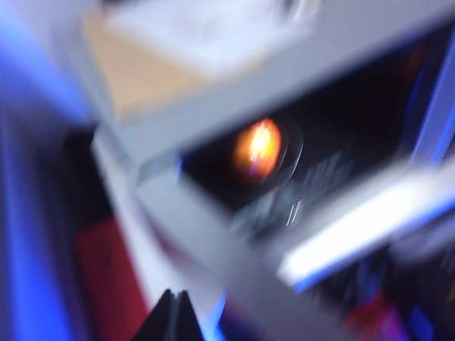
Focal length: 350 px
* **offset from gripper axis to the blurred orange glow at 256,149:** right by 3 in, down by 6 in
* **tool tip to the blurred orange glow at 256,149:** 15 in
